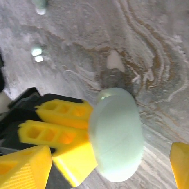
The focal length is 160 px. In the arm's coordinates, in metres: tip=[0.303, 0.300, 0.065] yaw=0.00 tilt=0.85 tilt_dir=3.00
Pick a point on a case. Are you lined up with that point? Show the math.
Case: pixel (116, 133)
Spot straight below the gripper: (132, 137)
Gap right in the image ≈ -0.007 m
Gap up in the image ≈ 0.004 m
Image right, in the arm's axes = (cos(yaw), sin(yaw)) = (cos(0.00), sin(0.00)) = (1.000, 0.000)
Image up, in the arm's axes = (-sin(yaw), cos(yaw)) = (0.000, 1.000)
Move = gap right · image right + gap up · image up = -0.007 · (1.000, 0.000) + 0.004 · (0.000, 1.000) = (-0.007, 0.004) m
Goal = tip + move = (0.303, 0.300) + (-0.007, 0.004) = (0.296, 0.304) m
Length of the move = √((-0.007)² + 0.004²) = 0.008 m
Lined up (within 0.02 m)? 0.008 < 0.02, so yes
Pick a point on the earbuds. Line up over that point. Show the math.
Earbuds: pixel (37, 55)
Spot straight below the gripper: (132, 137)
Gap right in the image ≈ -0.209 m
Gap up in the image ≈ 0.038 m
Image right, in the arm's axes = (cos(yaw), sin(yaw)) = (cos(0.00), sin(0.00)) = (1.000, 0.000)
Image up, in the arm's axes = (-sin(yaw), cos(yaw)) = (0.000, 1.000)
Move = gap right · image right + gap up · image up = -0.209 · (1.000, 0.000) + 0.038 · (0.000, 1.000) = (-0.209, 0.038) m
Goal = tip + move = (0.303, 0.300) + (-0.209, 0.038) = (0.094, 0.338) m
Length of the move = √((-0.209)² + 0.038²) = 0.212 m
Lined up to begin with (within 0.02 m)? 0.212 ≥ 0.02, so no
